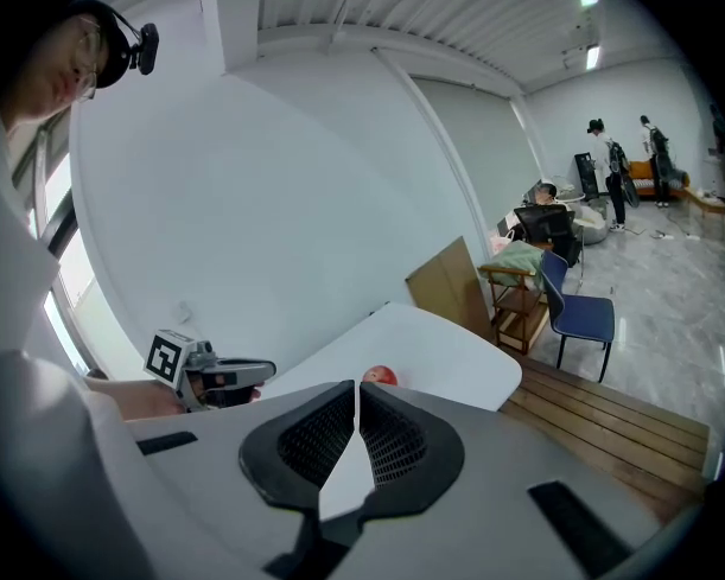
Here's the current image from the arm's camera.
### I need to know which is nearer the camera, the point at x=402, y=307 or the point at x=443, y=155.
The point at x=402, y=307

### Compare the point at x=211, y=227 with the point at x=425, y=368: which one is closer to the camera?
The point at x=425, y=368

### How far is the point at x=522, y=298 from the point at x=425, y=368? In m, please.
1.018 m

